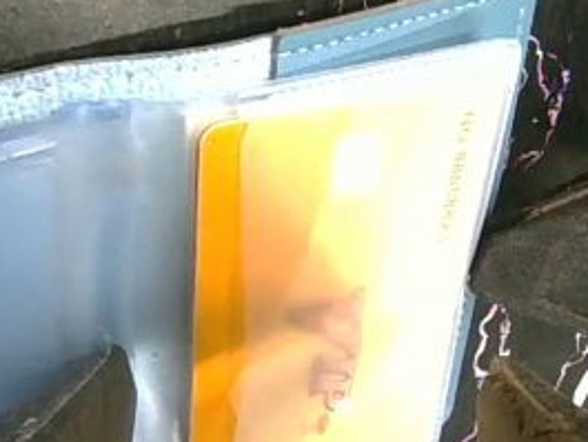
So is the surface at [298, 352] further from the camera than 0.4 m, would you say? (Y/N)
N
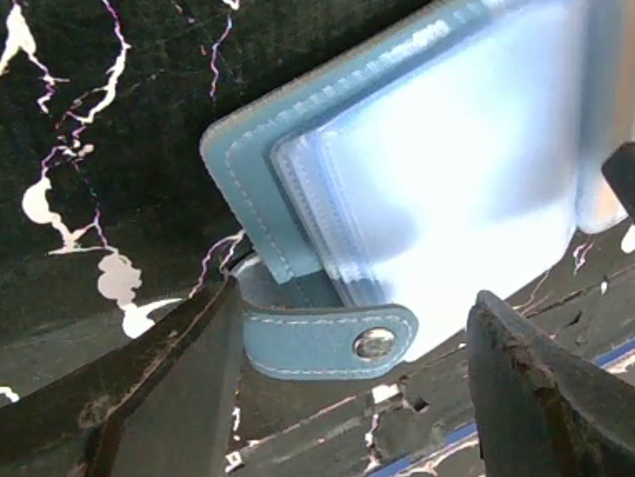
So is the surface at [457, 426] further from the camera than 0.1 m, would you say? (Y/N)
Y
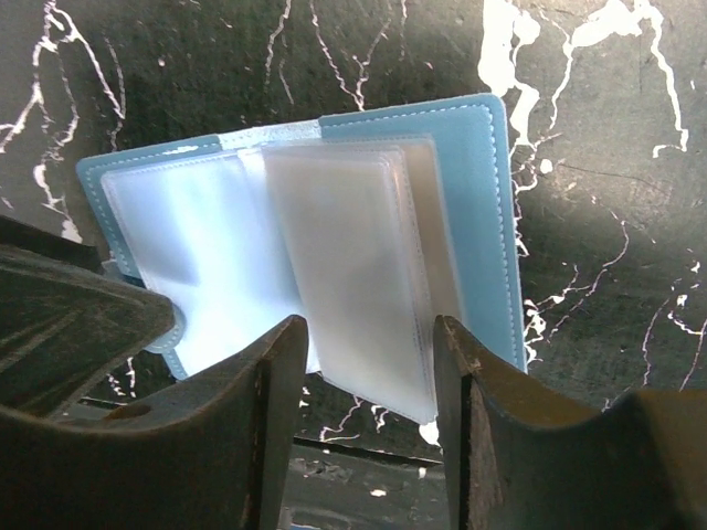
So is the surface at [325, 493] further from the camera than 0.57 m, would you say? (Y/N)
N
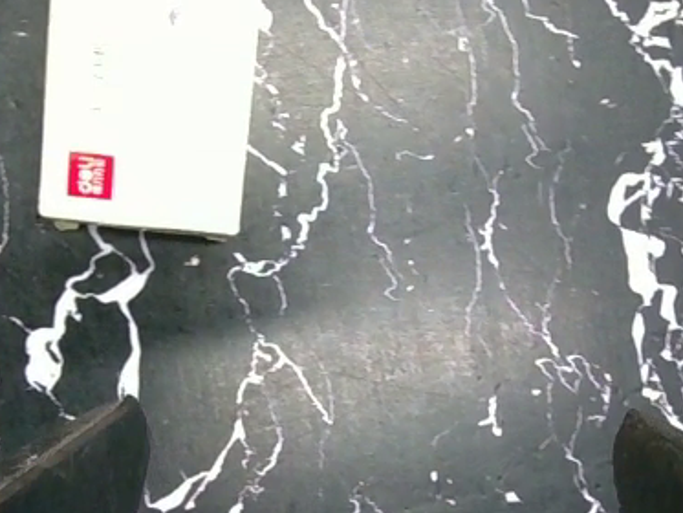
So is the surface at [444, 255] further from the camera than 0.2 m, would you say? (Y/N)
Y
